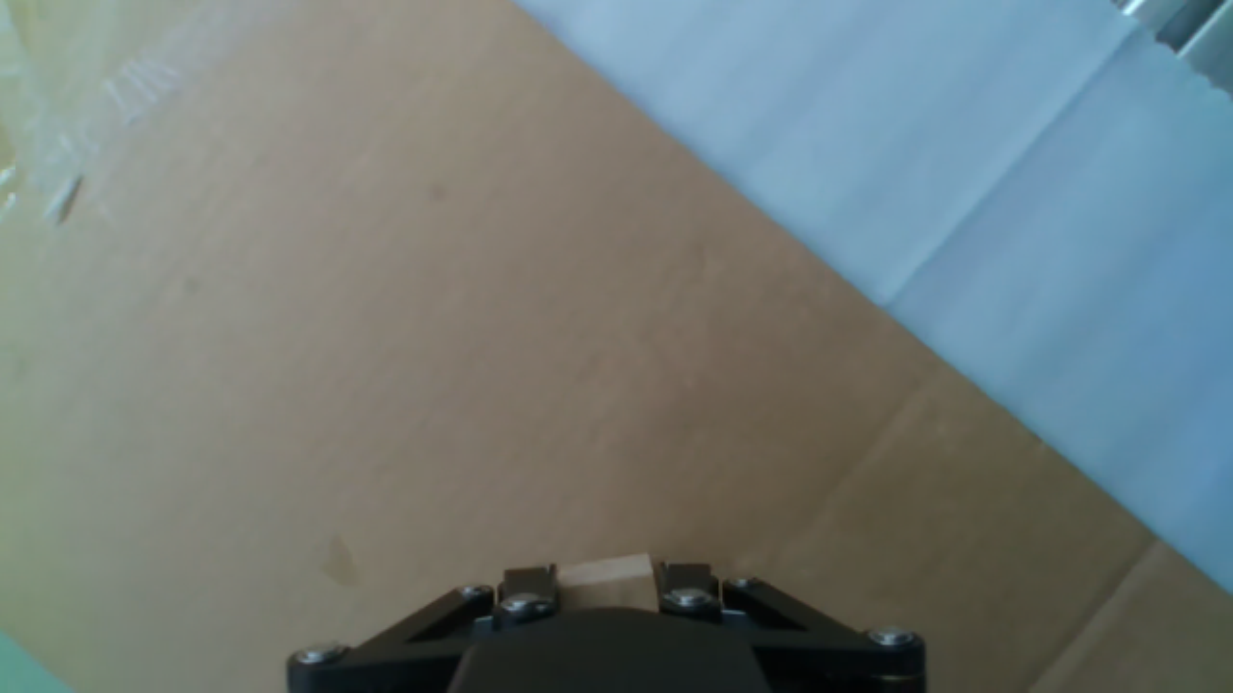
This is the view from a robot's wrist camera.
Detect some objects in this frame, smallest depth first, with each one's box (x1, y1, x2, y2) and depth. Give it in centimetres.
white paper sheet: [516, 0, 1233, 589], 28.7 cm
brown cardboard sheet: [0, 0, 1233, 693], 30.0 cm
clear plastic bag: [0, 0, 295, 214], 31.2 cm

